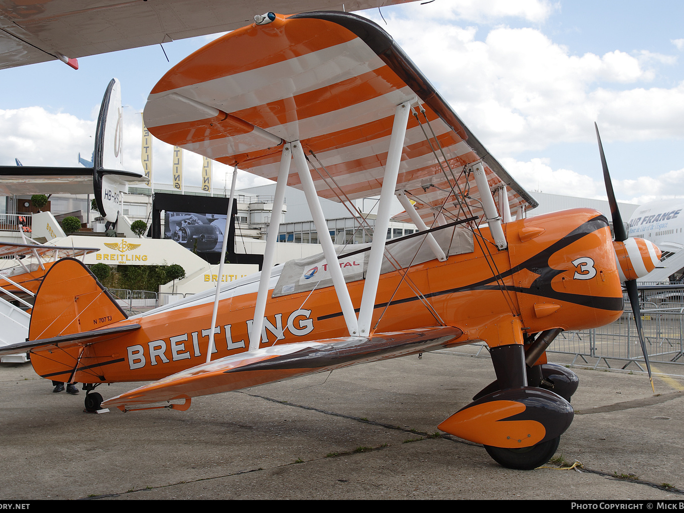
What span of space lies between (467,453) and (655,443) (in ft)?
5.54

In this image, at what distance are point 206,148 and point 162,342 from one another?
87.6 inches

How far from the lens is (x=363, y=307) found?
3.67 m

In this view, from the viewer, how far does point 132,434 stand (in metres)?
4.94

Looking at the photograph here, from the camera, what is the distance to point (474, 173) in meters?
4.69

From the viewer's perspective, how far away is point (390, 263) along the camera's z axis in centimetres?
486

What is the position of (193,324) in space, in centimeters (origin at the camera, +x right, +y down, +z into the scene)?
(-157, 72, 515)

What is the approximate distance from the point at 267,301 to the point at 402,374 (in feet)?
13.2

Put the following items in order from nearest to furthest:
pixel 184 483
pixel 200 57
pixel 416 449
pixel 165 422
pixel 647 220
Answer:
pixel 200 57, pixel 184 483, pixel 416 449, pixel 165 422, pixel 647 220

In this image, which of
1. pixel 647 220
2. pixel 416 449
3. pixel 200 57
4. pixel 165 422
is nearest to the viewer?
pixel 200 57

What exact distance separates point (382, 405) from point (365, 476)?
253 centimetres

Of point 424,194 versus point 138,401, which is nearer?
point 138,401

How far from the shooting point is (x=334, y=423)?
17.0 feet

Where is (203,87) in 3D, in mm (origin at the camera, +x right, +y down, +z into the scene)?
(-924, -1130, 3244)

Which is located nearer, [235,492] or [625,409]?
[235,492]

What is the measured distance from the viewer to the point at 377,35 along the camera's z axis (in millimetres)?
2907

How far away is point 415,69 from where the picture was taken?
10.9 ft

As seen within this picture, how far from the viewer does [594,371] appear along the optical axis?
8.41 metres

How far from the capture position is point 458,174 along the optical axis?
17.2 feet

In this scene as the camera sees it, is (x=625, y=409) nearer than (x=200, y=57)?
No

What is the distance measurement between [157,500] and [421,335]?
2.21 m

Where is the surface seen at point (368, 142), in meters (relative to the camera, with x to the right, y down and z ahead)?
(0.24, -1.06, 4.54)

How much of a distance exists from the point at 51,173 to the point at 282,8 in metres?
5.18
